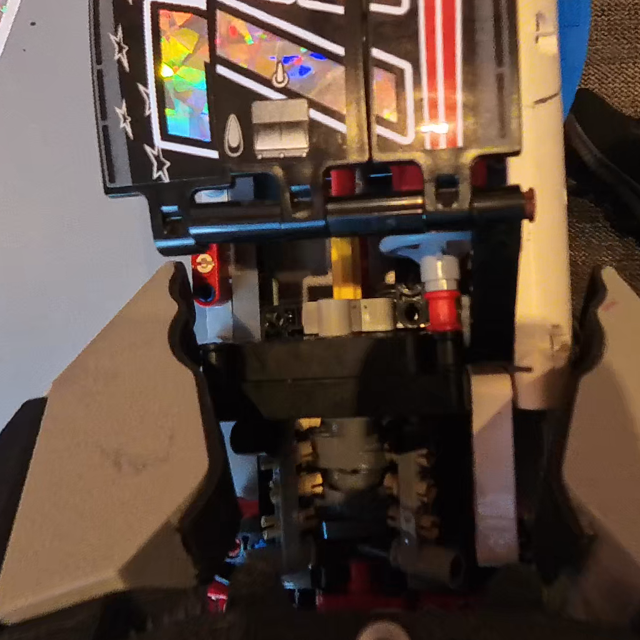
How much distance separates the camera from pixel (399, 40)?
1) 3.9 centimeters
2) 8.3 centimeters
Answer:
2) 8.3 centimeters
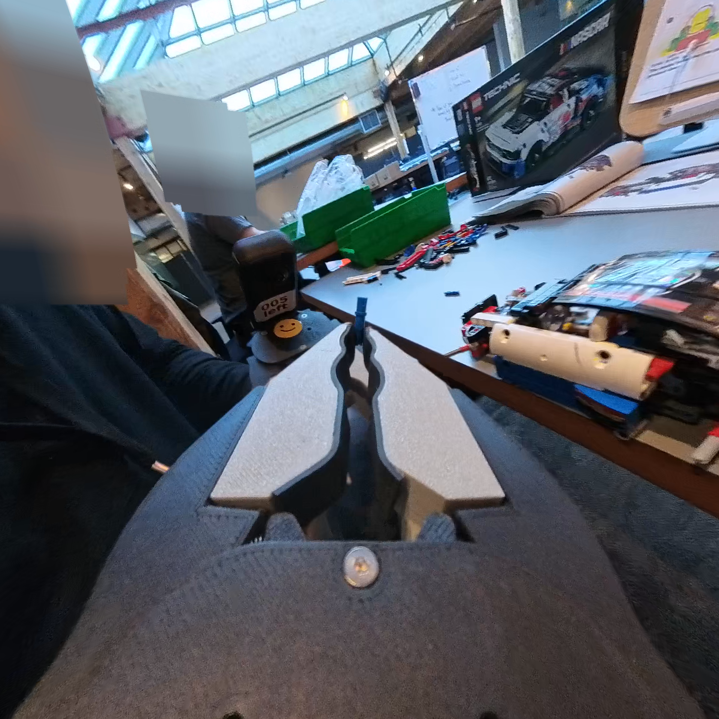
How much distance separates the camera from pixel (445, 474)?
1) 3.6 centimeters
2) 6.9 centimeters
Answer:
2) 6.9 centimeters
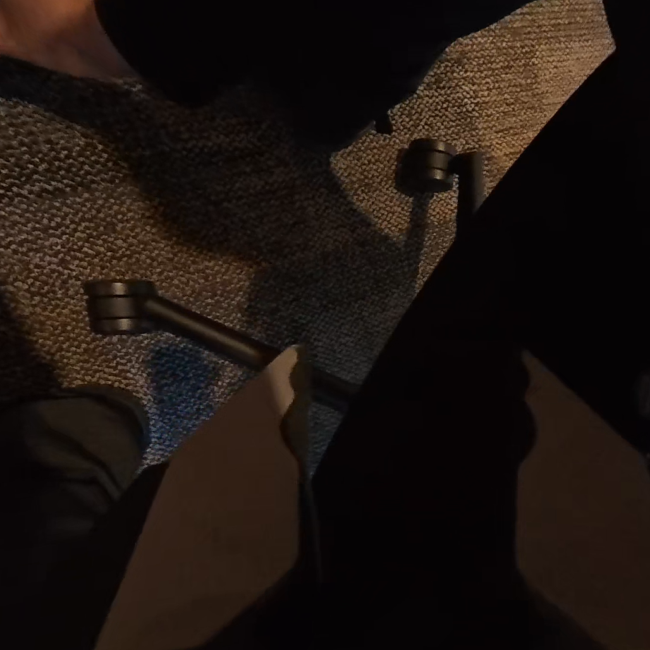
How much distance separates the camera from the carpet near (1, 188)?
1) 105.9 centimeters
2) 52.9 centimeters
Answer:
2) 52.9 centimeters
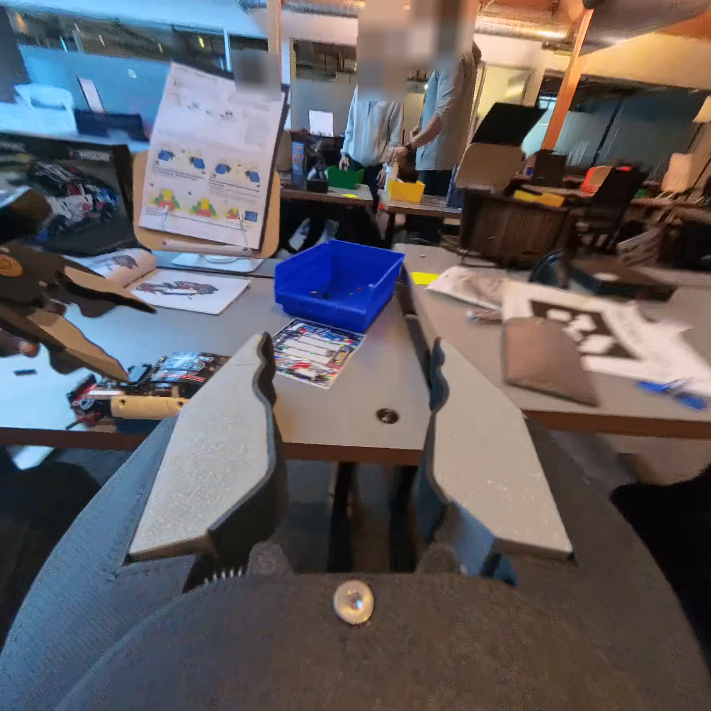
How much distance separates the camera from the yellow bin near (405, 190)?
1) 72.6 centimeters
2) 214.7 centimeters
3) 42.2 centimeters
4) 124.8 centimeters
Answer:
2) 214.7 centimeters
